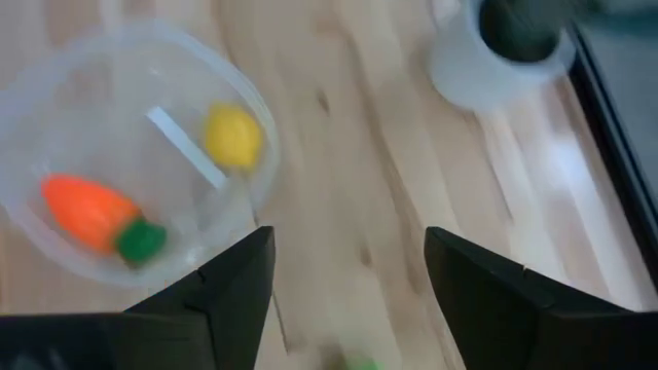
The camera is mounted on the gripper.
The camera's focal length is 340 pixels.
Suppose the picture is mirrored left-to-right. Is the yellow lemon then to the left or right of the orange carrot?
left
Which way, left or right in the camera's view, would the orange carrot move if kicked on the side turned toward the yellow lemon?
left
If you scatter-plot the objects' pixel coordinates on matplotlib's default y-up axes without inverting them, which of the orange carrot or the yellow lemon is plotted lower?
the yellow lemon
